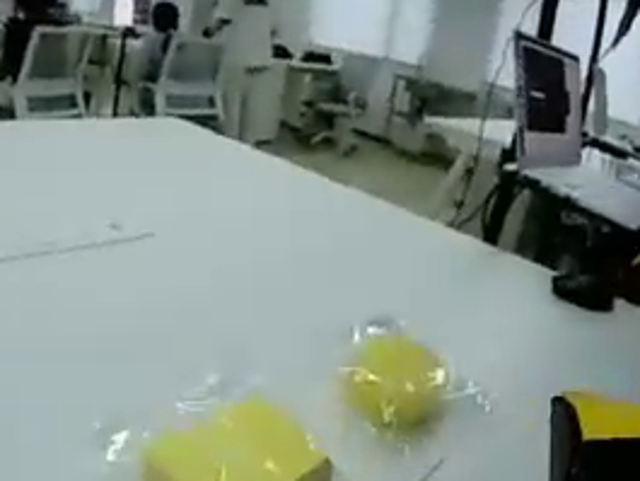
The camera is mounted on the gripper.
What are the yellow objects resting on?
The yellow objects are resting on a white tabletop.
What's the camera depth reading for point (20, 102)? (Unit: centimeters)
approximately 219 centimeters
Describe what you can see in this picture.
A white table holds two yellow objects with clear plastic wrapping, and behind it is a blurry office or lab with chairs, desks, a screen and people.
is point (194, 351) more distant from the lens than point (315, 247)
nope
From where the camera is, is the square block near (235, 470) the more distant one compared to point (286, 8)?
nope
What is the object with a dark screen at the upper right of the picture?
A monitor or laptop screen
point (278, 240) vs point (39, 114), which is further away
point (39, 114)
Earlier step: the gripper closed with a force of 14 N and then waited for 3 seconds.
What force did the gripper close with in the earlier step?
The gripper closed with a force of 14 N.
